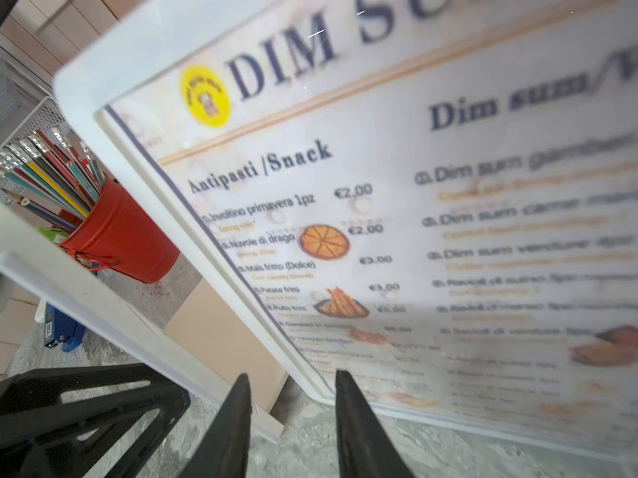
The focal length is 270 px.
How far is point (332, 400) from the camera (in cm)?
19.2
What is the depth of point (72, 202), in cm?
31.1
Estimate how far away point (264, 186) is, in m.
0.078
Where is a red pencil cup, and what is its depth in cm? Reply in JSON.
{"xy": [118, 238], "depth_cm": 31.1}
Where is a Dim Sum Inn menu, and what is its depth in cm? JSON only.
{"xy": [429, 165], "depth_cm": 6.3}
